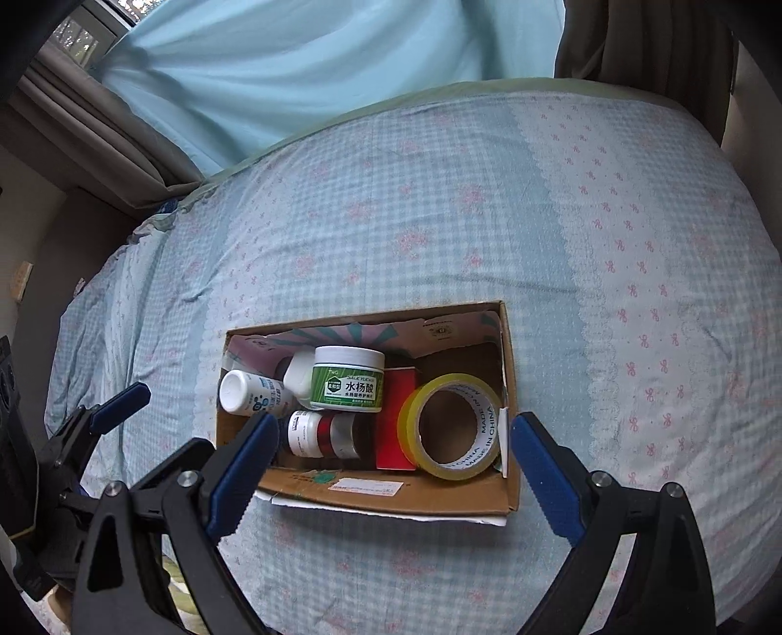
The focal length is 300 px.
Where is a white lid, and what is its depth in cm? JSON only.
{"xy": [351, 355], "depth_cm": 24.9}
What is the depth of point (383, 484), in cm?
23.9
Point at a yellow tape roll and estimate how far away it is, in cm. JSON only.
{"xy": [468, 387], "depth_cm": 24.4}
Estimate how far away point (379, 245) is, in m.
0.370
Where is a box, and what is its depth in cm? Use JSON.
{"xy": [292, 481], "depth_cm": 25.2}
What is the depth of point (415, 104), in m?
0.438
